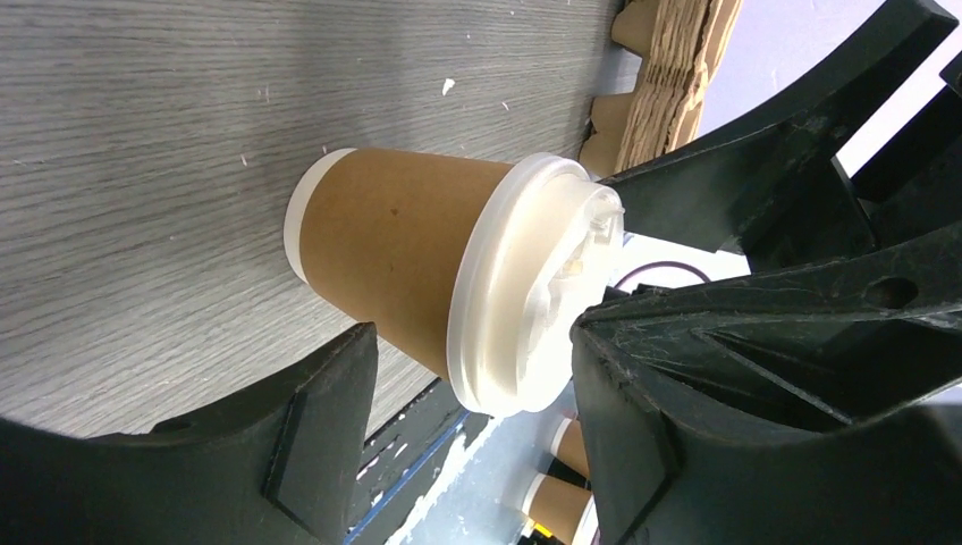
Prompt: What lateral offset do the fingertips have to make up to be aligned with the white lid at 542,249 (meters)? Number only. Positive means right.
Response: 0.019

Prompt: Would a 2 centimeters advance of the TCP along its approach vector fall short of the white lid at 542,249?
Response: no

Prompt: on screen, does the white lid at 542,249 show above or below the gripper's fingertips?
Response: above

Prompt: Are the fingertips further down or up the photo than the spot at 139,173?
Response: down

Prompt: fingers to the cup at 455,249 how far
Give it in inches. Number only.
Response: 1.1

